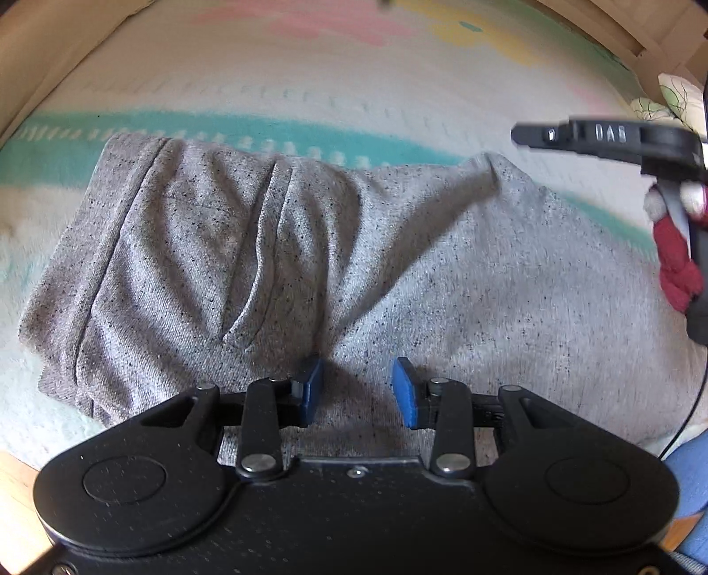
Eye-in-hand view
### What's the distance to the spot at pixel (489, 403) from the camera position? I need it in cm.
Estimated at 9.6 cm.

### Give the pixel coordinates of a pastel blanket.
(310, 71)

